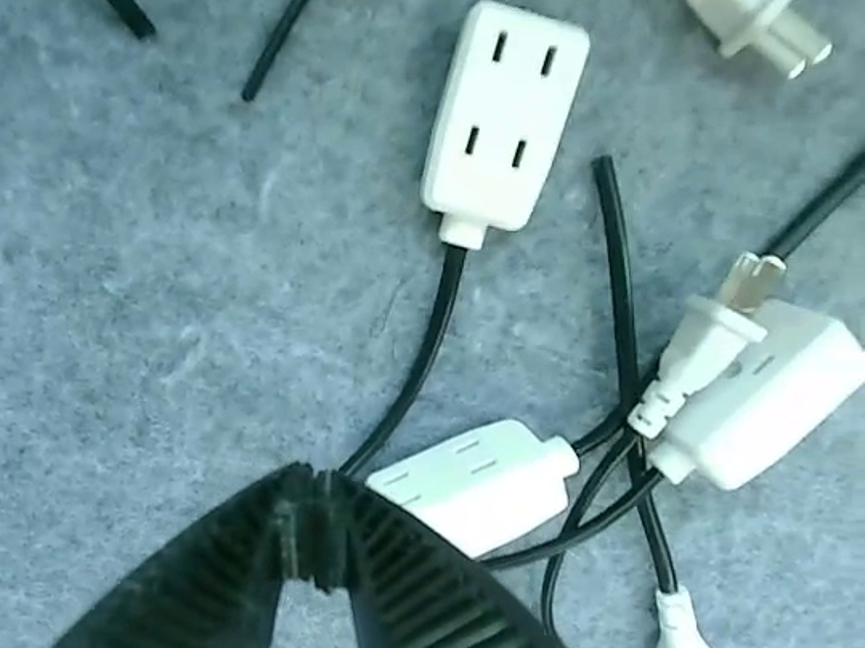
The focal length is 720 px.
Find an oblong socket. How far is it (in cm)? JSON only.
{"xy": [472, 481], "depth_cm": 20.8}
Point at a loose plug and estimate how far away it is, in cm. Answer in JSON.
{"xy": [689, 368], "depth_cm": 20.7}
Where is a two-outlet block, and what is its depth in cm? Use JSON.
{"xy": [504, 113], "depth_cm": 19.1}
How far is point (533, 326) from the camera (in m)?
0.208
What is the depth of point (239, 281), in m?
0.201
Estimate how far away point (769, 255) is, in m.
0.204
